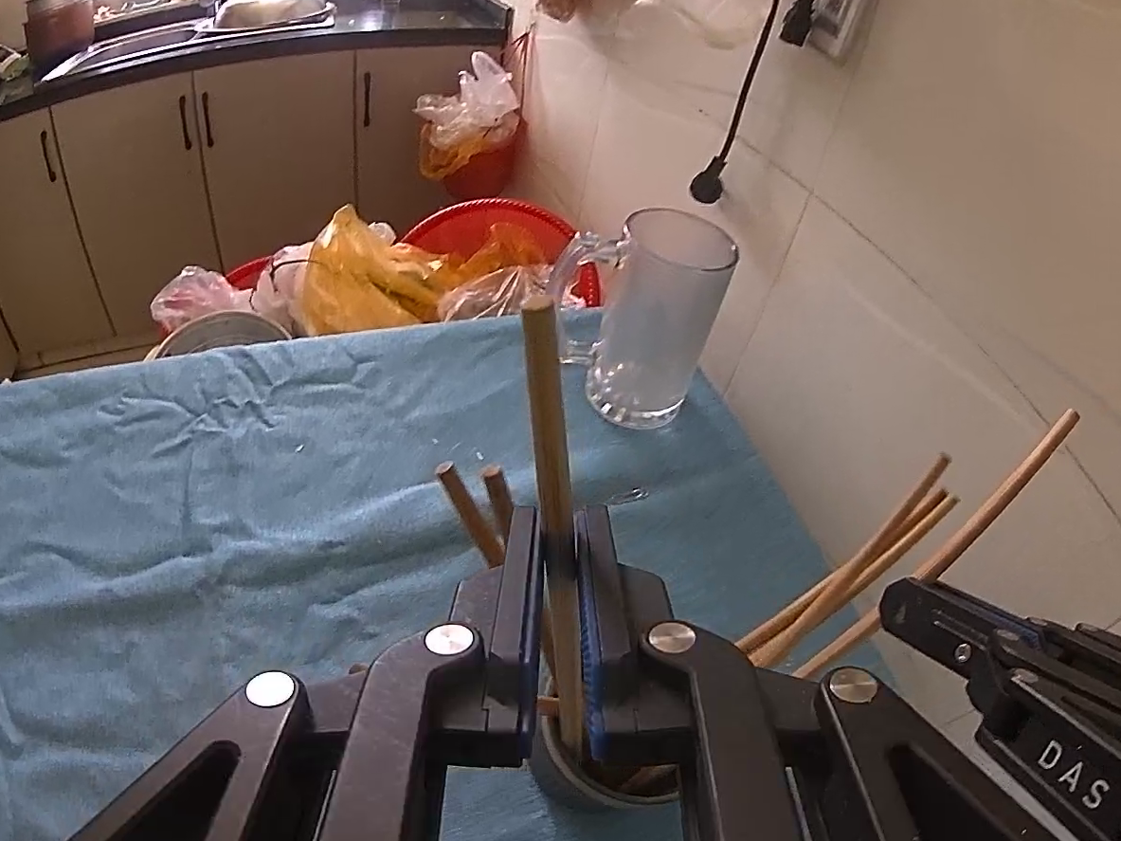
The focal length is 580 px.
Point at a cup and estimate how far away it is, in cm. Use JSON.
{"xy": [672, 261], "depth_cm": 39.3}
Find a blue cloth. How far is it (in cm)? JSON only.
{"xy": [130, 539], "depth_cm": 29.5}
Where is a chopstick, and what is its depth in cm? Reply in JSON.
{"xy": [967, 535], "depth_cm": 14.1}
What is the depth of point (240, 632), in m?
0.28
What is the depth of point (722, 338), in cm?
65.6
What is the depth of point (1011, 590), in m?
0.33
